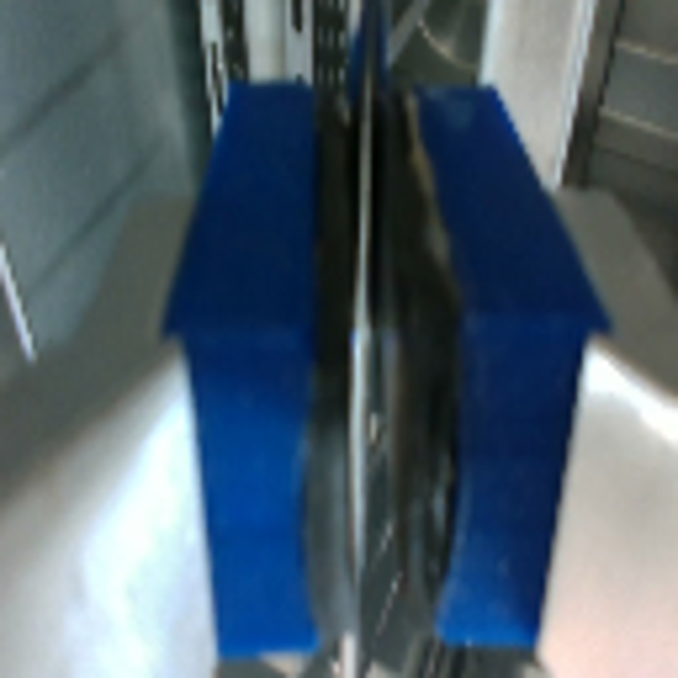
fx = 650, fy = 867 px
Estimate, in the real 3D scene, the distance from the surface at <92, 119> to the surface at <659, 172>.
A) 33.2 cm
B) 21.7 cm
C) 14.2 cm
B

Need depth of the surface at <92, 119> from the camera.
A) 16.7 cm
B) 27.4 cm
A

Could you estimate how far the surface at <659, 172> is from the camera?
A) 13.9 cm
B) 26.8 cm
B

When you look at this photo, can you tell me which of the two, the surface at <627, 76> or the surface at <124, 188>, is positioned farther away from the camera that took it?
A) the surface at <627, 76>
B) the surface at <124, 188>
A

